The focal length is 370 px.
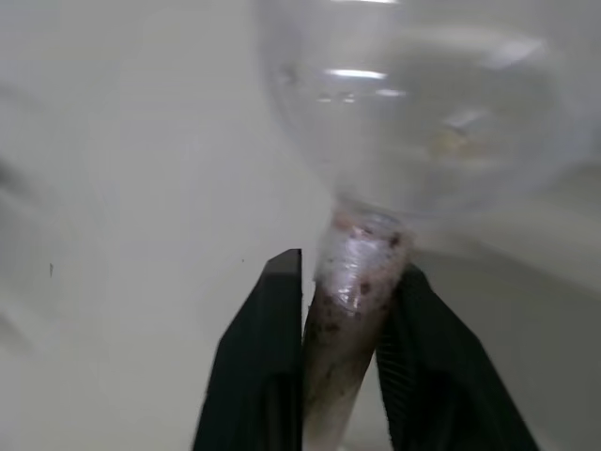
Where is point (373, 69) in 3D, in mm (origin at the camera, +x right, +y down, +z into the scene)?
(24, -49, 116)

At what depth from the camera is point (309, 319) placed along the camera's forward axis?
78 millimetres

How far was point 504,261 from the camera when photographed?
0.096 metres

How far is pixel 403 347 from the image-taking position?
6.5 centimetres

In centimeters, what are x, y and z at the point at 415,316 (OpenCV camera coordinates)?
(2.2, 1.6, 6.7)

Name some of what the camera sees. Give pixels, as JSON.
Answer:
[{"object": "toppled wine glass", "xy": [423, 122]}]

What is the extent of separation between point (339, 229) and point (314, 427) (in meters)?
0.045

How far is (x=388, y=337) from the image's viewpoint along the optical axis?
0.244 ft

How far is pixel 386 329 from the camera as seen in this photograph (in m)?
0.075

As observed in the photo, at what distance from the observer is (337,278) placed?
0.239 ft

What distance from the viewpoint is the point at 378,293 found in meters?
0.072

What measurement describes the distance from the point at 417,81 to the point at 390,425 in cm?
9.3

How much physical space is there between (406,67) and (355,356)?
0.086 m

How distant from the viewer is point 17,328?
0.232 m

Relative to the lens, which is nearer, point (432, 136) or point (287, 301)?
point (287, 301)

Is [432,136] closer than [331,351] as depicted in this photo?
No
